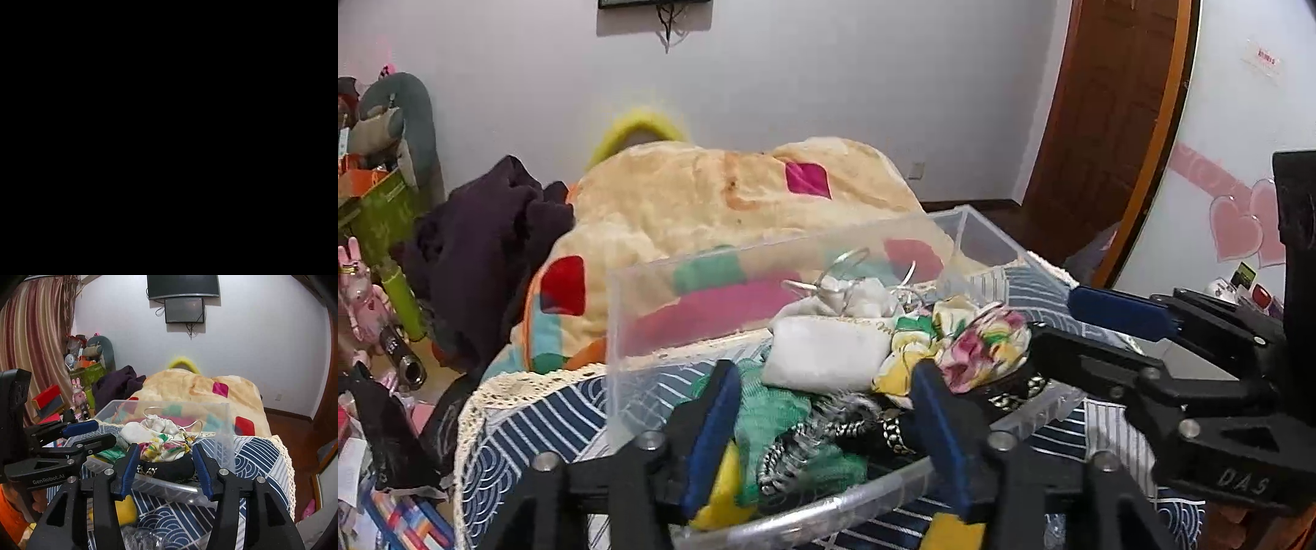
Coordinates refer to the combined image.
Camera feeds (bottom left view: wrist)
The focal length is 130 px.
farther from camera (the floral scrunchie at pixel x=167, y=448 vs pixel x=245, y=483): floral scrunchie at pixel x=167, y=448
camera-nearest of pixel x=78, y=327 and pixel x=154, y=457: pixel x=154, y=457
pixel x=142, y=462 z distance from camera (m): 0.13
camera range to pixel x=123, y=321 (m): 1.22
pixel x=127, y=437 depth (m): 0.21
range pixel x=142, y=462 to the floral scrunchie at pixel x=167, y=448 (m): 0.03
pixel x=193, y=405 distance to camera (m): 0.24
